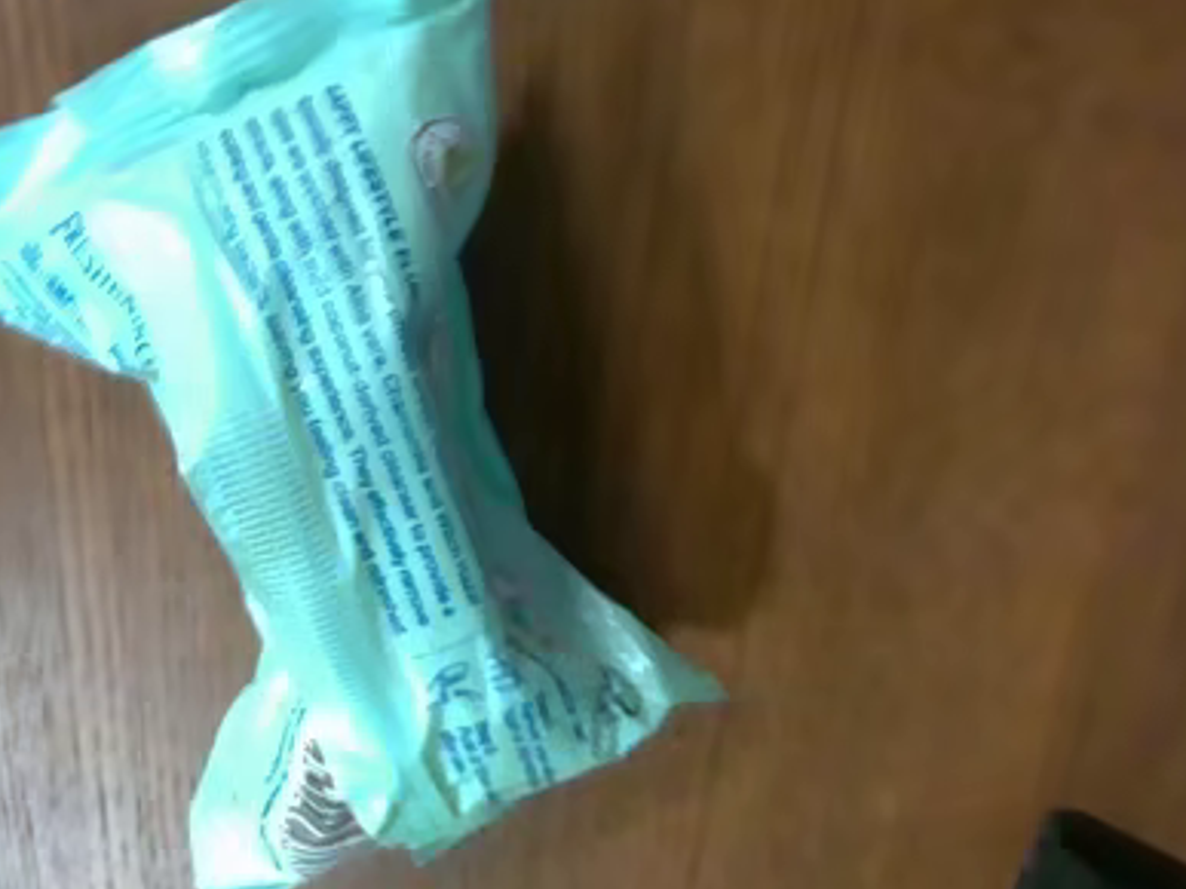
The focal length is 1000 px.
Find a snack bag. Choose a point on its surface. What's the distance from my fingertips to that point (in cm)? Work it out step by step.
Where the fingertips would meet: at (525, 873), depth ≈ 9.5 cm
Snack bag: at (209, 225), depth ≈ 10.5 cm
Ahead = object depth − fingertip depth = 10.5 − 9.5 = 1.0 cm
Right of the fingertips ≈ -3.3 cm
Down from the fingertips ≈ -6.5 cm
Distance = √(ahead² + right² + down²) = √(1.0² + (-3.3)² + (-6.5)²) = 7.4 cm
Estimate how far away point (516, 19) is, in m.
0.14
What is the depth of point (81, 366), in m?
0.15
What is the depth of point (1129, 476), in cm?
15.6
